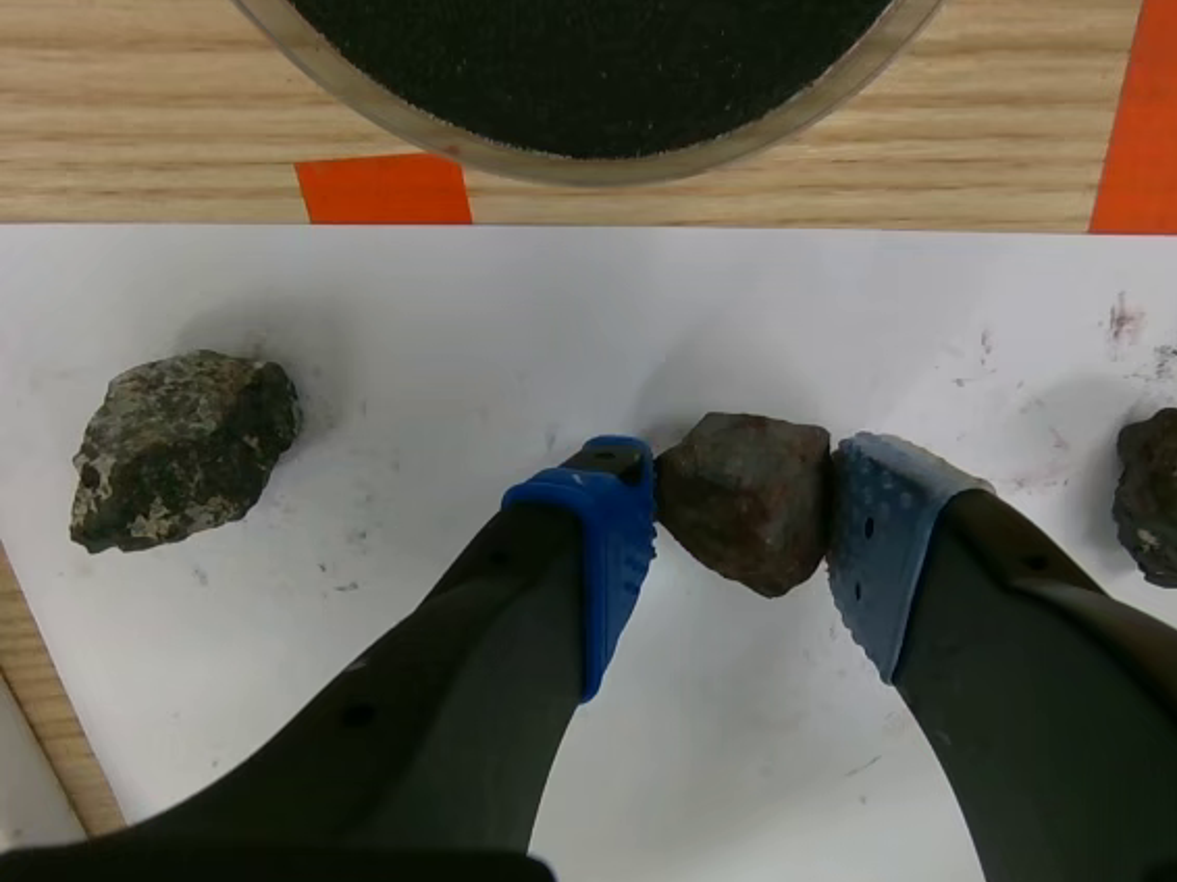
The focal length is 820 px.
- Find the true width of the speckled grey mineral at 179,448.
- Roughly 2.6 centimeters
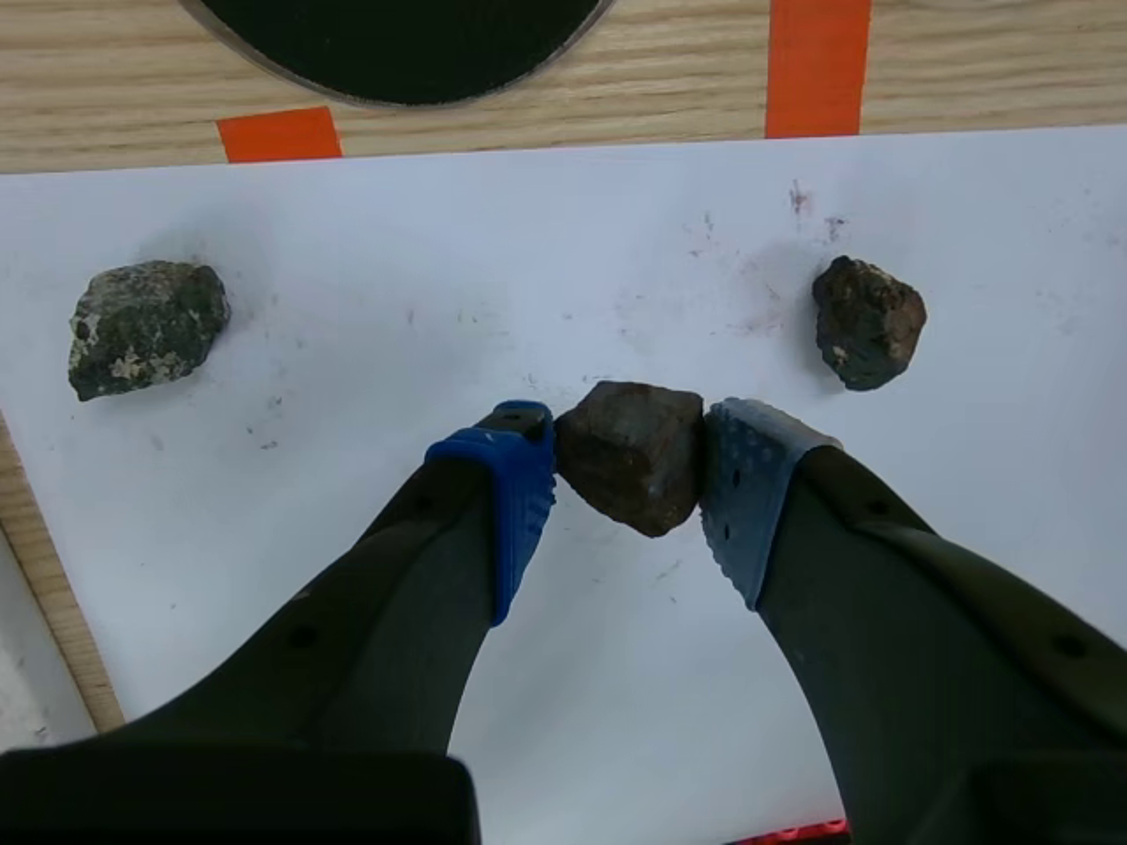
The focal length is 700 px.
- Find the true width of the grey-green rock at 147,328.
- Roughly 2.7 centimeters
